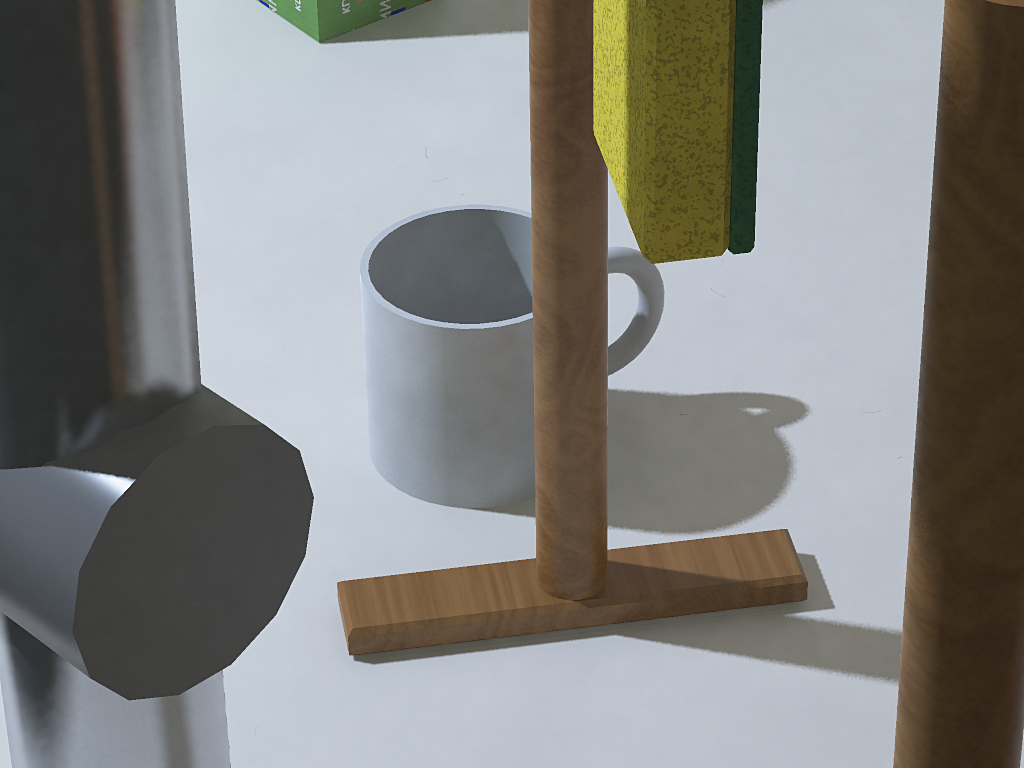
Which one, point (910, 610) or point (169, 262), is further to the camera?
point (169, 262)

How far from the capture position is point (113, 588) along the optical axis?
86.0 cm

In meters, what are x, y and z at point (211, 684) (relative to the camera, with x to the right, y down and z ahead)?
(-0.083, 0.083, 0.930)

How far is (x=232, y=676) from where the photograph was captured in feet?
3.75

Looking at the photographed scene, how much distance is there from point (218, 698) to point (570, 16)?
0.24 m

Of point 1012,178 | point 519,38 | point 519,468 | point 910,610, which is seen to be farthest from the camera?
point 519,38

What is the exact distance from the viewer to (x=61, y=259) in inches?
32.52

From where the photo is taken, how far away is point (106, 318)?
0.84m

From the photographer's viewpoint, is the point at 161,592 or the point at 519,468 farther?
the point at 519,468

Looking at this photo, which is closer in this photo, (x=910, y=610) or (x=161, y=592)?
(x=910, y=610)

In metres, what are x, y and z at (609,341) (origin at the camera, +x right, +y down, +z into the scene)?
(0.038, -0.016, 1.302)

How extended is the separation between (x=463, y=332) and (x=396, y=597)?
9.5 centimetres

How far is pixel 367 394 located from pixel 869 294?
8.67 inches

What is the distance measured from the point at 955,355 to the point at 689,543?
59.2 centimetres

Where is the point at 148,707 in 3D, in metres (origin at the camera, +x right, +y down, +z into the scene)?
(-0.098, 0.087, 0.912)

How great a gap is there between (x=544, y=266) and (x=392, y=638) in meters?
0.15

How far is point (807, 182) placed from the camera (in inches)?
54.84

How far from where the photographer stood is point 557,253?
107.3 centimetres

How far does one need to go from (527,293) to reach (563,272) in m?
0.17

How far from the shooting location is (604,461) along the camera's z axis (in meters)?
1.13

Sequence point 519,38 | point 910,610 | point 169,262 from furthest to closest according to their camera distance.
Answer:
point 519,38
point 169,262
point 910,610

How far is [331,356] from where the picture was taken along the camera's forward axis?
129.6 cm

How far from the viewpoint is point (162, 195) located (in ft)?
2.73
